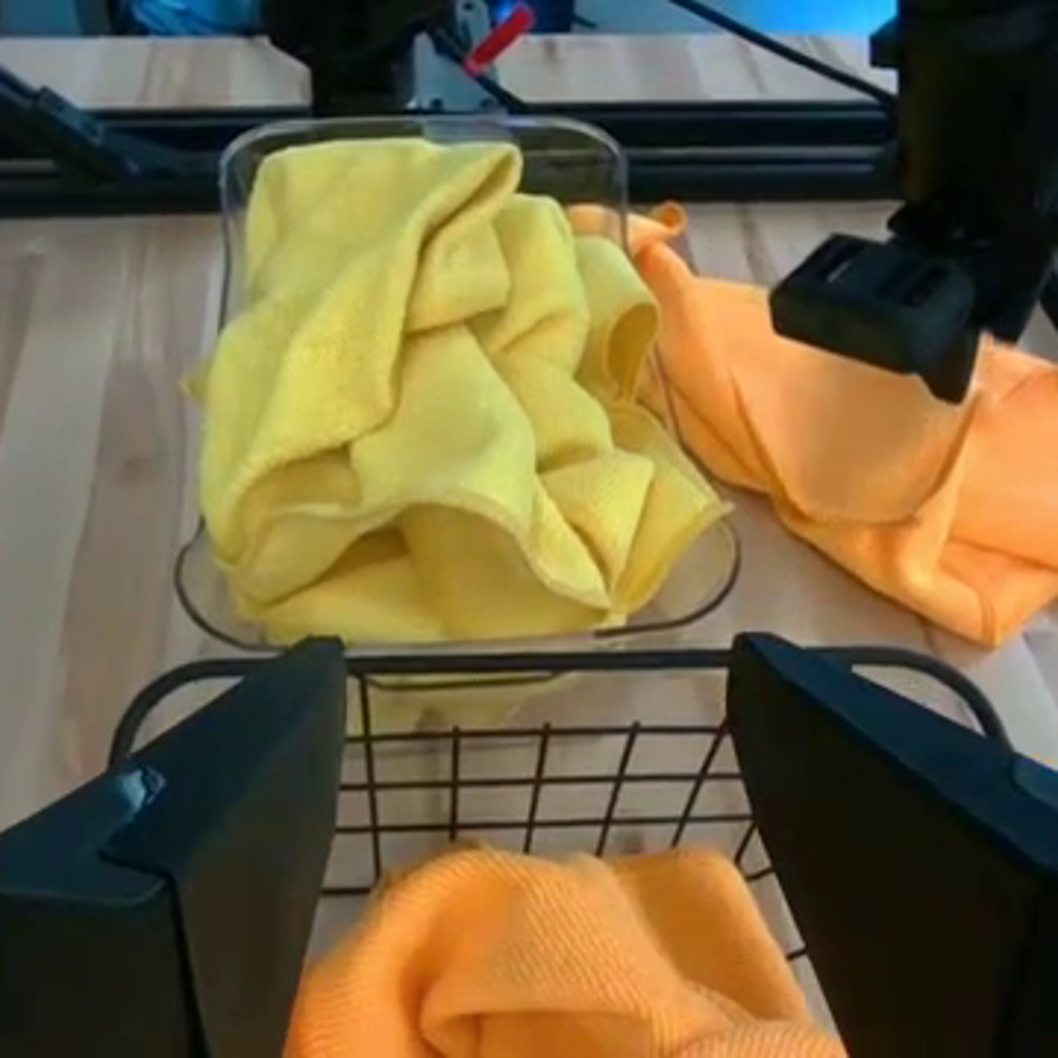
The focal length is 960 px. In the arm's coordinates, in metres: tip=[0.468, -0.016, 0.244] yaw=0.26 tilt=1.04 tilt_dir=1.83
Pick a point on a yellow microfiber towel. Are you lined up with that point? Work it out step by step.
Yellow microfiber towel: pixel (454, 495)
Where the gripper would land if lowered vertically: (504, 999)
Offset right in the picture ≈ -0.014 m
Offset up in the picture ≈ 0.105 m
Picture right, in the arm's axes = (cos(yaw), sin(yaw)) = (cos(0.26), sin(0.26)) = (0.966, 0.257)
Picture up, in the arm's axes = (-sin(yaw), cos(yaw)) = (-0.257, 0.966)
Move = offset right × picture right + offset up × picture up = -0.014 × (0.966, 0.257) + 0.105 × (-0.257, 0.966) = (-0.041, 0.098) m
Goal = tip + move = (0.468, -0.016) + (-0.041, 0.098) = (0.427, 0.082) m
Distance to move = √((-0.041)² + 0.098²) = 0.106 m
Lined up (within 0.02 m)? 0.106 ≥ 0.02, so no
